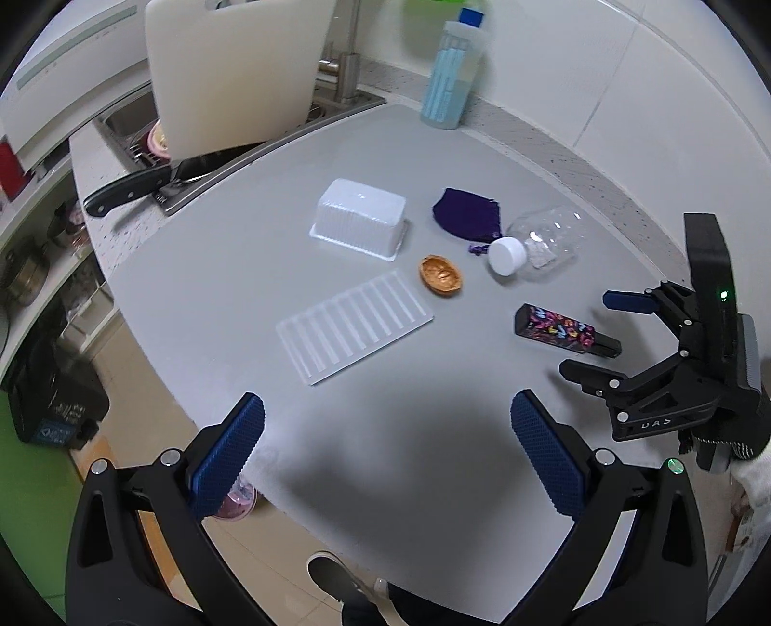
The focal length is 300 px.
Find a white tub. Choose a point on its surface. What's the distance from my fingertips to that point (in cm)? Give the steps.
Where the fingertips would meet: at (384, 388), depth ≈ 13.1 cm
White tub: at (359, 219), depth ≈ 22.5 cm
Forward = object depth - fingertip depth = 22.5 - 13.1 = 9.4 cm
Right of the fingertips ≈ -1.9 cm
Down from the fingertips ≈ -10.7 cm
Distance = sqrt(forward^2 + right^2 + down^2) = sqrt(9.4^2 + (-1.9)^2 + (-10.7)^2) = 14.4 cm
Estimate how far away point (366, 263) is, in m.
0.243
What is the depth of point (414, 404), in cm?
19.4
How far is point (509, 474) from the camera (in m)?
0.177
